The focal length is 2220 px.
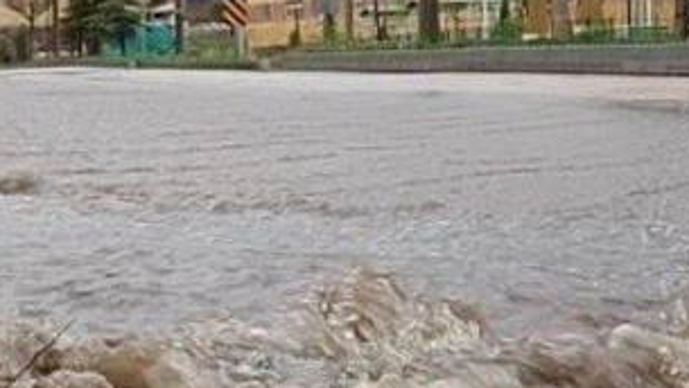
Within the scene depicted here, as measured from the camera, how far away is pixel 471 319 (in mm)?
3647

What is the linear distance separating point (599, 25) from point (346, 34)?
21.5 meters

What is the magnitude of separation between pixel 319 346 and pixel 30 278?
2.92 ft

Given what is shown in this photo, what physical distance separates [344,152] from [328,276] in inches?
148

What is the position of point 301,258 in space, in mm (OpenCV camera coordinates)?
(-84, 126, 4344)

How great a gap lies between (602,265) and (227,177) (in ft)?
8.26

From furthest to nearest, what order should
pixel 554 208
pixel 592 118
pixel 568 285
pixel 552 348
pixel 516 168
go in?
pixel 592 118 > pixel 516 168 > pixel 554 208 > pixel 568 285 > pixel 552 348

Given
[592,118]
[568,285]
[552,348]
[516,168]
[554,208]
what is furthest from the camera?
[592,118]

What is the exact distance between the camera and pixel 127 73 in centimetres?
2734

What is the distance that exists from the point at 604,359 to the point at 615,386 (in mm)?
121

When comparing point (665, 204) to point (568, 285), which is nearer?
point (568, 285)

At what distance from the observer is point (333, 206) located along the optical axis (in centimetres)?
553

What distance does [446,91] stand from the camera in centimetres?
1514

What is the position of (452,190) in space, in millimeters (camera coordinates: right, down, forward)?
(290, -9, 5944)

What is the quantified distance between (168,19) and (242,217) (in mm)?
66429

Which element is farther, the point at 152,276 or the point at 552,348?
the point at 152,276

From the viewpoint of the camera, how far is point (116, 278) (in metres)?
4.12

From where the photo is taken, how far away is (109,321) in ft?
12.0

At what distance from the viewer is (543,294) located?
388 centimetres

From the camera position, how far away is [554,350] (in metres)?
3.29

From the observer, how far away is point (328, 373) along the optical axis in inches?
129

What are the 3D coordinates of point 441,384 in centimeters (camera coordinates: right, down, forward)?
(13, 26, 298)

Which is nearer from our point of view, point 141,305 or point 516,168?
point 141,305
